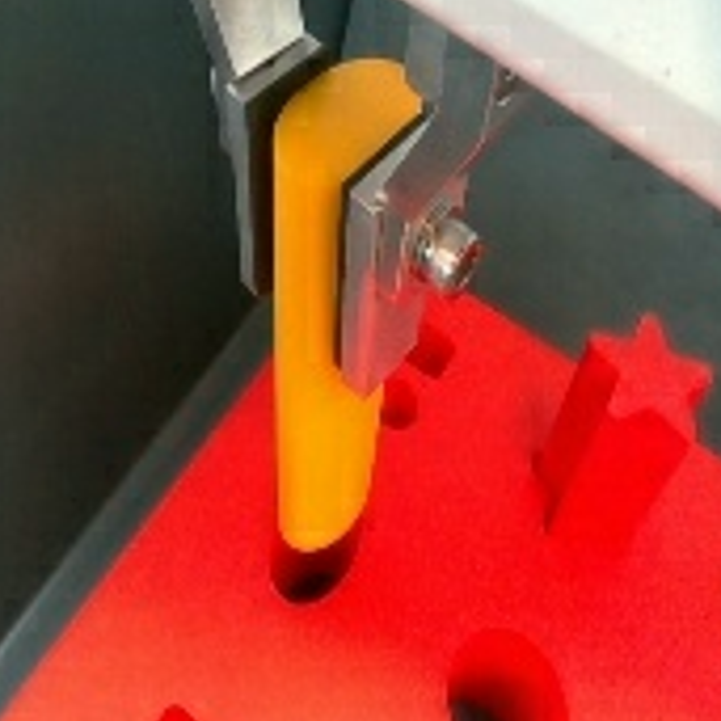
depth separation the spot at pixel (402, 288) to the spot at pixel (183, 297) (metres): 0.162
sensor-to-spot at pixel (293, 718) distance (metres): 0.184
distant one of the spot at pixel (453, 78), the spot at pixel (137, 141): spot at pixel (137, 141)
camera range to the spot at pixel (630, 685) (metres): 0.201
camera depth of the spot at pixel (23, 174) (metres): 0.213
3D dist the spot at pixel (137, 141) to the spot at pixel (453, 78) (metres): 0.179
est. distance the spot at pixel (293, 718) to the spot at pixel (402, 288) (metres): 0.109
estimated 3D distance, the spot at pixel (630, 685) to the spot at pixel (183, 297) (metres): 0.205
